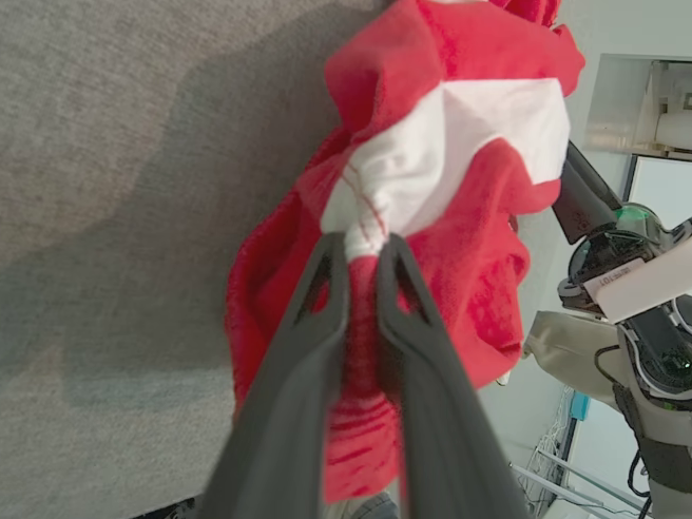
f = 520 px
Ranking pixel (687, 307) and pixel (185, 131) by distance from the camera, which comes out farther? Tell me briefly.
It's pixel (687, 307).
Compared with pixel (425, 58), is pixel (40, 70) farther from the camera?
No
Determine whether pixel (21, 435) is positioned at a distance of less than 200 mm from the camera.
Yes
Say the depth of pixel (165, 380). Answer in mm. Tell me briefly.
Around 159 mm.
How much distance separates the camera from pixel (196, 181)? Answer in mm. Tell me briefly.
I'd estimate 137 mm.
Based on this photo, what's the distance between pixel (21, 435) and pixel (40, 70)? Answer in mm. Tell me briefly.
Estimated: 89 mm.
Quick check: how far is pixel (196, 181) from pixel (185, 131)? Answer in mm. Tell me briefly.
Best guess: 15 mm.
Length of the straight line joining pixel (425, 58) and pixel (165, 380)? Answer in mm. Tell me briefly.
That's roughly 120 mm.
